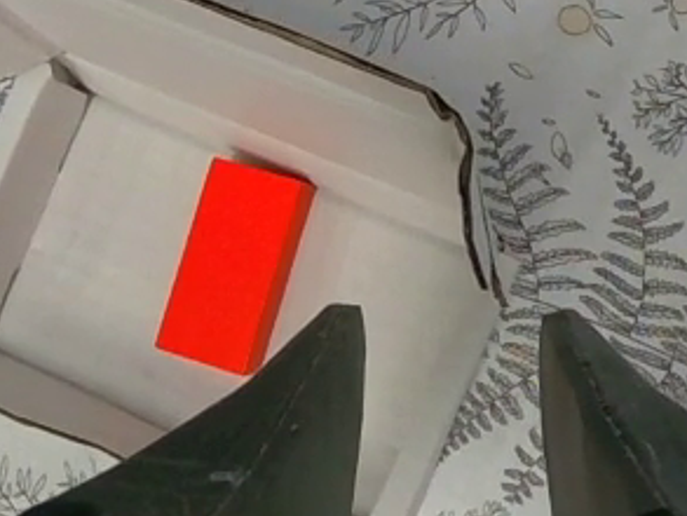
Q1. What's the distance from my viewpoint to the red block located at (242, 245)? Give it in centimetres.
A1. 25.2 cm

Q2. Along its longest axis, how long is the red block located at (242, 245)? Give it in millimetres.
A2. 50 mm

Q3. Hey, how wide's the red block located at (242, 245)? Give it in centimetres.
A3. 2.7 cm

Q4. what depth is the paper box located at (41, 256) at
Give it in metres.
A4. 0.271 m

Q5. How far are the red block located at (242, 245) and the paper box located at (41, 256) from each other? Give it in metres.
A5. 0.061 m

